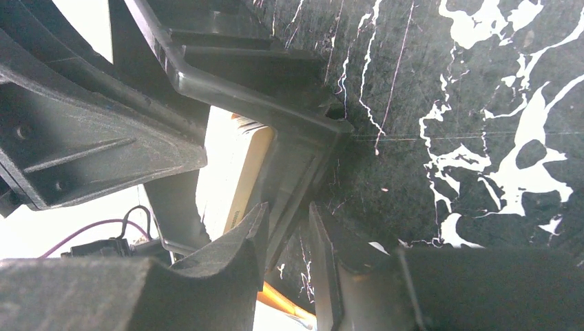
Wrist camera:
If you measured straight from the point at (x=485, y=221) to the point at (x=554, y=241) with a ruler, what would you get?
(a) 3.0 cm
(b) 1.9 cm
(b) 1.9 cm
I want the one farther from the camera, the point at (x=264, y=193) or the point at (x=403, y=21).
(a) the point at (x=403, y=21)
(b) the point at (x=264, y=193)
(b) the point at (x=264, y=193)
Which has the larger depth value, the point at (x=485, y=221) or the point at (x=33, y=28)?
(a) the point at (x=33, y=28)
(b) the point at (x=485, y=221)
(a) the point at (x=33, y=28)
The point at (x=554, y=241) and the point at (x=279, y=156): which is further from the camera?
(a) the point at (x=279, y=156)
(b) the point at (x=554, y=241)
(a) the point at (x=279, y=156)
Give me the depth of the point at (x=256, y=68).
(a) 3.2 cm
(b) 27.7 cm
(c) 6.5 cm
(d) 13.4 cm
(d) 13.4 cm
Please determine how far apart the point at (x=256, y=68) and the point at (x=264, y=193) are.
(a) 2.9 cm
(b) 5.7 cm
(b) 5.7 cm
